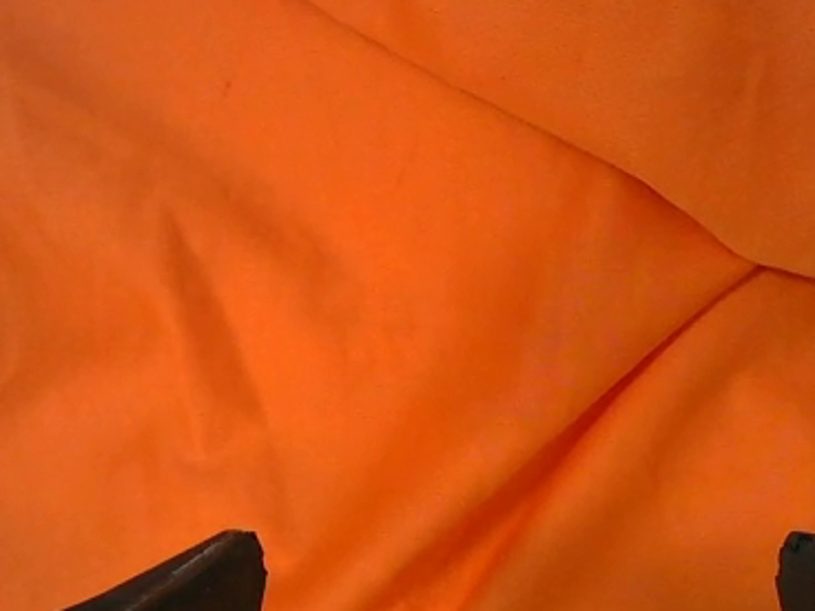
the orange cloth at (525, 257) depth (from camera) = 8 inches.
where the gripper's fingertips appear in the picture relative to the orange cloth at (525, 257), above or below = Below.
